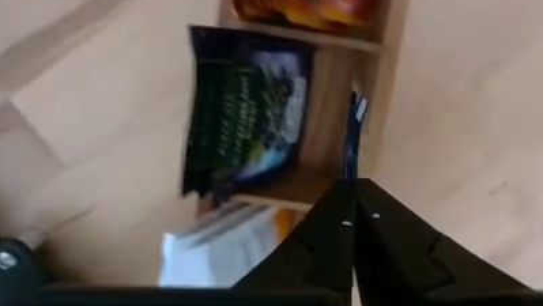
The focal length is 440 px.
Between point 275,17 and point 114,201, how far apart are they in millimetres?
152

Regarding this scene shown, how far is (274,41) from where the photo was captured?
0.18 meters

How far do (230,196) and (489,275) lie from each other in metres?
0.14

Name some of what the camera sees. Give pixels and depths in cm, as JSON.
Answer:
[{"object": "sachets", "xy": [251, 119], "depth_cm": 18.3}, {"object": "box", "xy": [392, 37], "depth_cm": 18.3}]

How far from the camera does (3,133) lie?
0.829 ft

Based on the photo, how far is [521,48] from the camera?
0.739 ft

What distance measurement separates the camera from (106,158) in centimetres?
25.4

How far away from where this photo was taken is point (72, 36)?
9.27 inches

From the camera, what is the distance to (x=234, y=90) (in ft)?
0.57

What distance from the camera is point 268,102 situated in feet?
0.62

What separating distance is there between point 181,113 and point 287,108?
0.07 m

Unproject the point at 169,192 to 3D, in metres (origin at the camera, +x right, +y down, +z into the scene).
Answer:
(-0.057, 0.022, 0.258)

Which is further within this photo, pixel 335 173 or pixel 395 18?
pixel 335 173

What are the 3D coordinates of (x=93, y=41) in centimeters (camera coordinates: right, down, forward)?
(-9.3, -5.9, 23.6)

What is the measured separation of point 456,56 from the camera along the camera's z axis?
228 mm

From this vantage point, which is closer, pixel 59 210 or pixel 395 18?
pixel 395 18

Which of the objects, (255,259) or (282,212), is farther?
(282,212)

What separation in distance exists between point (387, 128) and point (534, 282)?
13.8 cm
